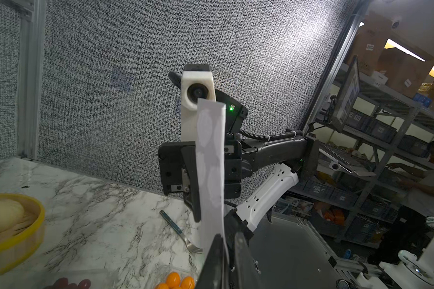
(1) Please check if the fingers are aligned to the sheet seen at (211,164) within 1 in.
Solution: no
